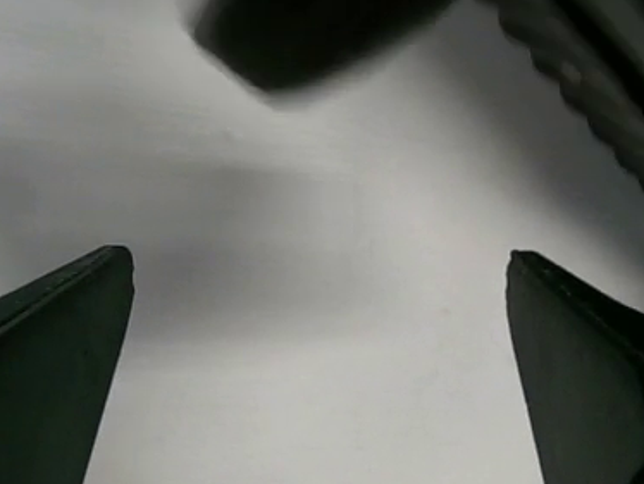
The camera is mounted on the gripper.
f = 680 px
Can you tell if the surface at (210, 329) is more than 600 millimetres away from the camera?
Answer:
no
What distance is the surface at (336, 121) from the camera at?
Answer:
about 238 millimetres
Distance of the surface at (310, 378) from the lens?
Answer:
about 285 millimetres
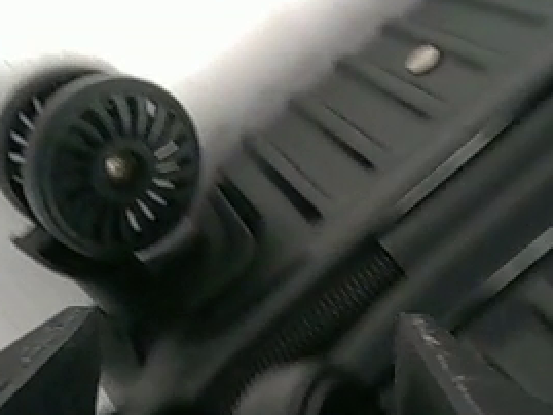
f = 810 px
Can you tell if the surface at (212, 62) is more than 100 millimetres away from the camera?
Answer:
yes
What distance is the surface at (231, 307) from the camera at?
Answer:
about 207 millimetres
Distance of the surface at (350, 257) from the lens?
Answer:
about 195 millimetres
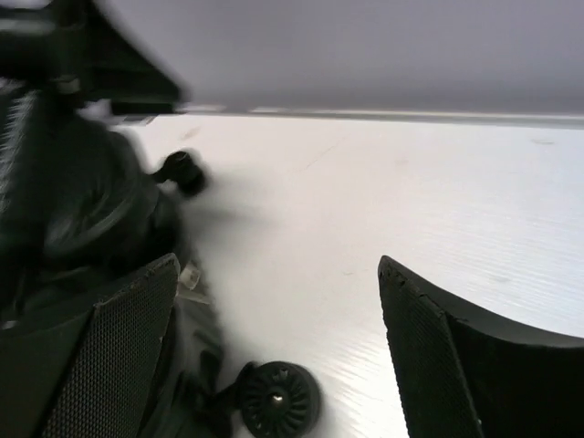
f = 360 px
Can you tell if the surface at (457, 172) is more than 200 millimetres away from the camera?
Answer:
yes
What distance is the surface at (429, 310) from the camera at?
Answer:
about 94 millimetres
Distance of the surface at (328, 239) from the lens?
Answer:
about 361 millimetres
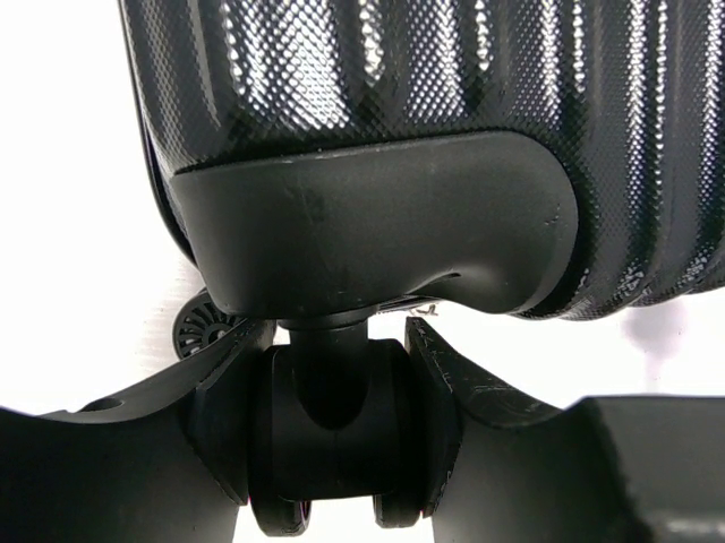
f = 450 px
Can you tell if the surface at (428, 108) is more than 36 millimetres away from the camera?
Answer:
yes
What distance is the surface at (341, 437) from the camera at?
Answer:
about 104 millimetres
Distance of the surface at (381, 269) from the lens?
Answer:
about 88 millimetres
